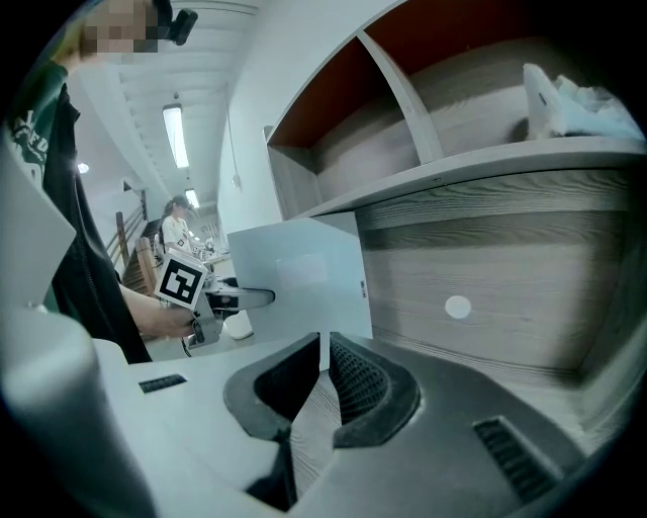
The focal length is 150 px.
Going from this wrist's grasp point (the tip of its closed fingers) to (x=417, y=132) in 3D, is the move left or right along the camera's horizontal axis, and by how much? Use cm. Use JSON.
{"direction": "right", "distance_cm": 9.4}

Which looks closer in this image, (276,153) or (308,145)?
(276,153)

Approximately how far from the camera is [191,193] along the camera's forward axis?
8.322ft

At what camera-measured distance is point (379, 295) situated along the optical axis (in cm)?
37.5

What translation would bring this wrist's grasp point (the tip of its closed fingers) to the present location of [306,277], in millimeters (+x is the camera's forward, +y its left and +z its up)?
(173, 25, 18)

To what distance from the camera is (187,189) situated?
8.083ft

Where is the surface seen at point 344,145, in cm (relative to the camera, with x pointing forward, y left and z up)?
(31.2, -4.7, 26.8)

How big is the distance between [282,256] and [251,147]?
3.006 ft

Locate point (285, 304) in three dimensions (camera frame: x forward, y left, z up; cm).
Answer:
(27.4, 7.2, -8.5)

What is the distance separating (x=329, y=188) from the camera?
39.4 cm

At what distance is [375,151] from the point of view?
0.265m

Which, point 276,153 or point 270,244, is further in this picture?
point 276,153

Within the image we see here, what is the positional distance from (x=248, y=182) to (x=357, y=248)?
1039mm

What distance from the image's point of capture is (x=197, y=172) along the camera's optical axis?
2288 mm

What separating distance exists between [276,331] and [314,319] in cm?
7.9

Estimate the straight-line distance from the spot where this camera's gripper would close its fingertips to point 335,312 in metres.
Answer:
0.200

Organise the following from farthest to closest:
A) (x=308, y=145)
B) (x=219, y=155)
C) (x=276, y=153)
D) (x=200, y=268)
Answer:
(x=219, y=155) → (x=308, y=145) → (x=276, y=153) → (x=200, y=268)

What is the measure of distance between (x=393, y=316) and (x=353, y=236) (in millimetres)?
230

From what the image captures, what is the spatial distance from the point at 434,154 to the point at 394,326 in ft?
1.245

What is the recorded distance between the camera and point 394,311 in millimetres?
348

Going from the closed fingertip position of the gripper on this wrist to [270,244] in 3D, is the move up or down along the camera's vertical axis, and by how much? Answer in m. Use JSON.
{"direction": "up", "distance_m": 0.078}

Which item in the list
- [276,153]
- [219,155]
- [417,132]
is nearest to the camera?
[417,132]

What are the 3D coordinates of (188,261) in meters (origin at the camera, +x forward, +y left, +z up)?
(0.175, 0.192, -0.004)

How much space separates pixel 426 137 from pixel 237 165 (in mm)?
1476

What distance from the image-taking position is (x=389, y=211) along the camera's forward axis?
0.272m

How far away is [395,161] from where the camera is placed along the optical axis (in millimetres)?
244

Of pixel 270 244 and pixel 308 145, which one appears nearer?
pixel 270 244
